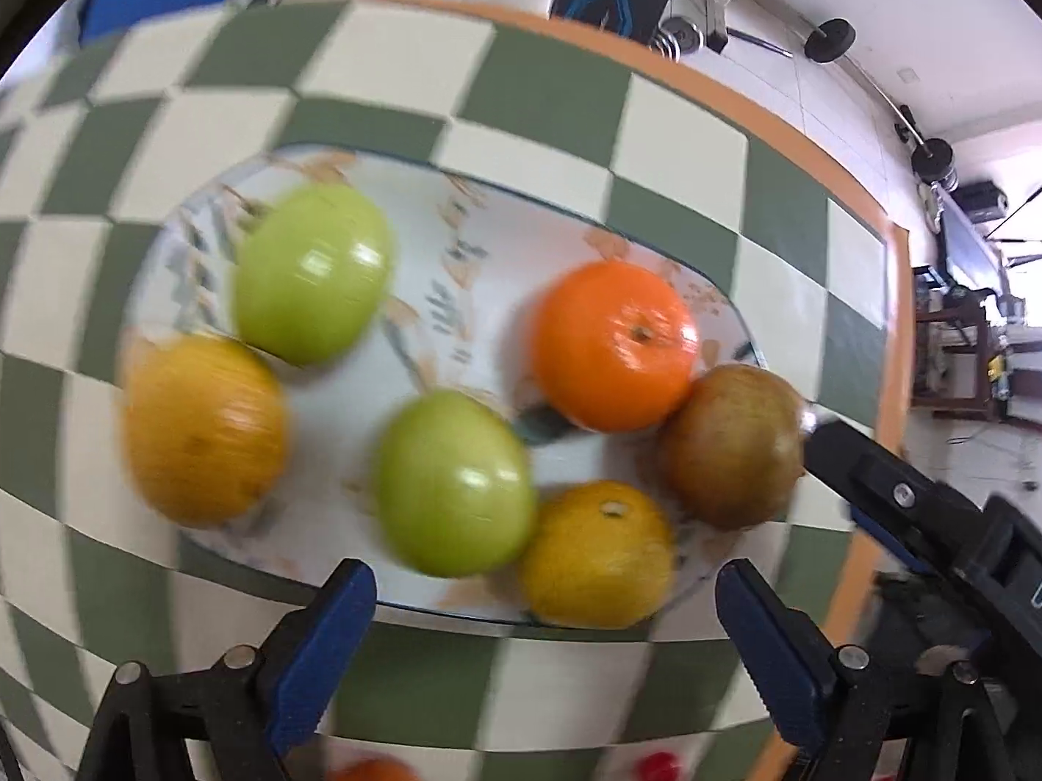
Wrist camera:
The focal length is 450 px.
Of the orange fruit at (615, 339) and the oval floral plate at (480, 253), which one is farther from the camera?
The oval floral plate
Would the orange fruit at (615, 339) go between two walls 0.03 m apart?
Nope
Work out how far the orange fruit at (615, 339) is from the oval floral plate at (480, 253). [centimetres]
7.0 cm
